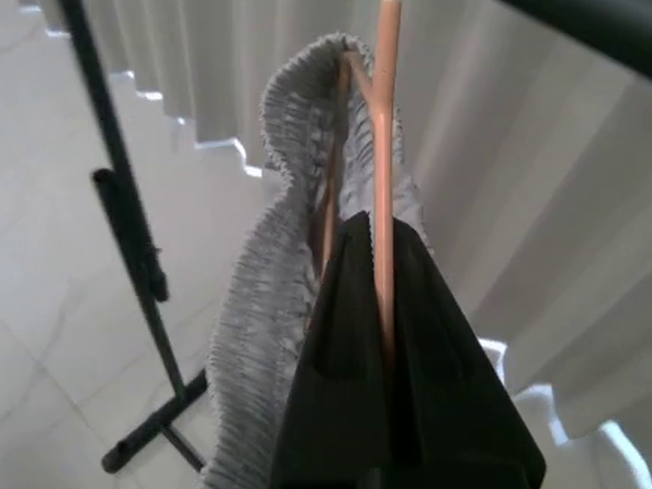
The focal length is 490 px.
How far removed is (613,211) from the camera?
80.8 cm

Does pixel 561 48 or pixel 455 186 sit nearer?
pixel 561 48

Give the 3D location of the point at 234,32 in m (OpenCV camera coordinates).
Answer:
(-0.234, -0.545, 1.227)

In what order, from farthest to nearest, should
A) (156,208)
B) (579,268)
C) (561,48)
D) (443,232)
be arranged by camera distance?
1. (156,208)
2. (443,232)
3. (579,268)
4. (561,48)

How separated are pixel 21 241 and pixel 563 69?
132.7 centimetres

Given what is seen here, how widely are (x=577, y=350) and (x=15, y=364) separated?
4.095 ft

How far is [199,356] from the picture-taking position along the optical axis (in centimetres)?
116.2

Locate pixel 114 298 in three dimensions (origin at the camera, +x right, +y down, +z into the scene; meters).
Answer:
(-0.535, 0.136, 1.221)

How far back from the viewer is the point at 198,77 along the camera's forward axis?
1380 mm

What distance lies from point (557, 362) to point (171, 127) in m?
1.33

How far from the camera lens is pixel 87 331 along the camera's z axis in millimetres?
1163

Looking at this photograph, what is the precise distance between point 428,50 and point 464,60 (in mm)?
75

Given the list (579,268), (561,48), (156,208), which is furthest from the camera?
(156,208)

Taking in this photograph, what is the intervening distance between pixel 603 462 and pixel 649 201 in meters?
0.70

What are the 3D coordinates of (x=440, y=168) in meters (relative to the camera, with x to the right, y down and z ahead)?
(0.243, -0.161, 1.008)

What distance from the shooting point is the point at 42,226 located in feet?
4.32

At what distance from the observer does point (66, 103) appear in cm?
159.4

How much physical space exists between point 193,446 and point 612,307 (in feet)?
2.95

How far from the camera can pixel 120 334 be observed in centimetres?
116.9

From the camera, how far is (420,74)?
916mm

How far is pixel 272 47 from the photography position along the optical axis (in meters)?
1.13

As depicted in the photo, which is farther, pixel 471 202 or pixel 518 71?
pixel 471 202
